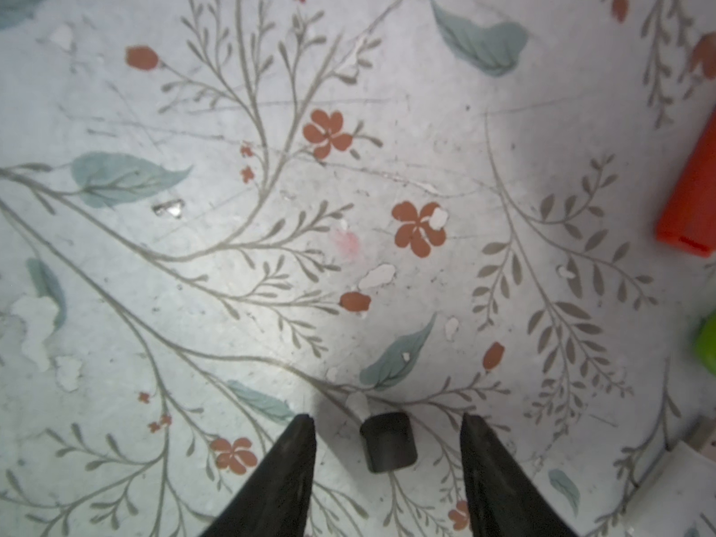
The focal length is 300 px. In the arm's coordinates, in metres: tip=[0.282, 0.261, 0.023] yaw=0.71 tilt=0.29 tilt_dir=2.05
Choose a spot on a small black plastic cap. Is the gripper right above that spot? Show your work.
Small black plastic cap: at (388, 441)
Where the gripper would land: (388, 427)
Error right in the image ≈ 0.000 m
Error up in the image ≈ -0.004 m
Image right, in the arm's axes = (cos(yaw), sin(yaw)) = (cos(0.71), sin(0.71)) = (0.758, 0.652)
Image up, in the arm's axes = (-sin(yaw), cos(yaw)) = (-0.652, 0.758)
Move = error right * image right + error up * image up = 0.000 * (0.758, 0.652) + (-0.004) * (-0.652, 0.758) = (0.003, -0.003) m
Goal = tip + move = (0.282, 0.261) + (0.003, -0.003) = (0.285, 0.258) m
Distance to move = sqrt(0.003^2 + (-0.003)^2) = 0.004 m
Lined up (within 0.02 m)? 0.004 < 0.02, so yes
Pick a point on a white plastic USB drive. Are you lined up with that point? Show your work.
White plastic USB drive: at (686, 484)
Where the gripper would land: (388, 427)
Error right in the image ≈ 0.106 m
Error up in the image ≈ -0.024 m
Image right, in the arm's axes = (cos(yaw), sin(yaw)) = (cos(0.71), sin(0.71)) = (0.758, 0.652)
Image up, in the arm's axes = (-sin(yaw), cos(yaw)) = (-0.652, 0.758)
Move = error right * image right + error up * image up = 0.106 * (0.758, 0.652) + (-0.024) * (-0.652, 0.758) = (0.096, 0.051) m
Goal = tip + move = (0.282, 0.261) + (0.096, 0.051) = (0.378, 0.312) m
Distance to move = sqrt(0.096^2 + 0.051^2) = 0.109 m
Lined up (within 0.02 m)? 0.109 >= 0.02, so no
